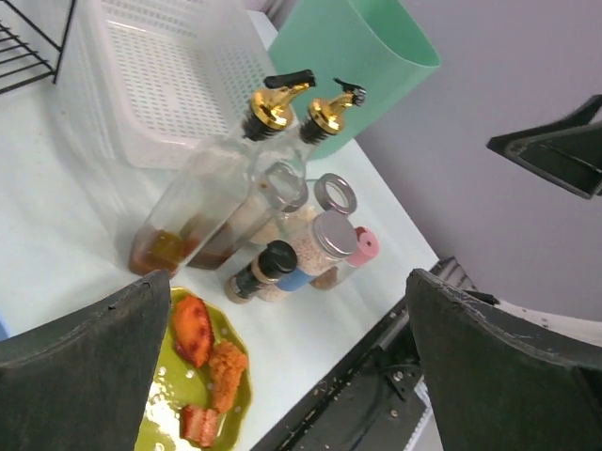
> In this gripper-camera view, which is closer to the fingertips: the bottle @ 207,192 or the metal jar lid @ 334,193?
The bottle.
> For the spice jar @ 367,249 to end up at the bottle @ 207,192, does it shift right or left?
Left.
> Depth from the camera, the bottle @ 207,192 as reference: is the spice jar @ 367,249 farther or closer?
Farther.
